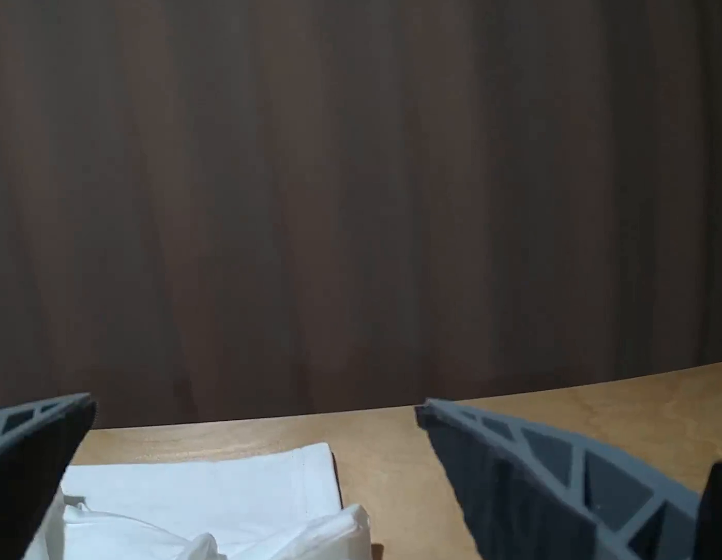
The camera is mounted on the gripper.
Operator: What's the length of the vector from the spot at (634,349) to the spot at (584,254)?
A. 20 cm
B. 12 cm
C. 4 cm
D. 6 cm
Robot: A.
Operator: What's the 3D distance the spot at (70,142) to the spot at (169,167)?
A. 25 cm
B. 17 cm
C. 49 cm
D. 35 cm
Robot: B.
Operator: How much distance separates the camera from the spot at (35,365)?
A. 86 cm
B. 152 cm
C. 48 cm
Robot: A.
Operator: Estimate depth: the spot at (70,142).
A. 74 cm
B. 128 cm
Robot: A.
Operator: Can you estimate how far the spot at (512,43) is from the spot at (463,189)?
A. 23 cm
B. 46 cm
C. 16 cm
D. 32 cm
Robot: A.
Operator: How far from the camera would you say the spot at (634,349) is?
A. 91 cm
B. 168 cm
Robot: A.
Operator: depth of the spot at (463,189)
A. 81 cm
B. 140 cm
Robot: A.
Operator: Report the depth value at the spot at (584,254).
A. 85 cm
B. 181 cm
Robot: A.
